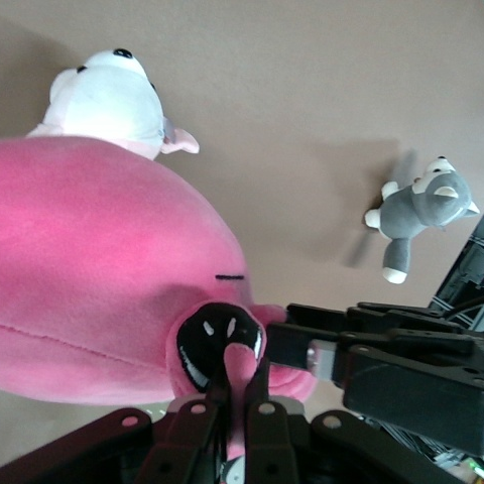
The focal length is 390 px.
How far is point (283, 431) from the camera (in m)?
0.11
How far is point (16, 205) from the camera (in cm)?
17.0
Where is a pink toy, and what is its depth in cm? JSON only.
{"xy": [96, 279], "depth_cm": 17.2}
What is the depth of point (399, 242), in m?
0.83
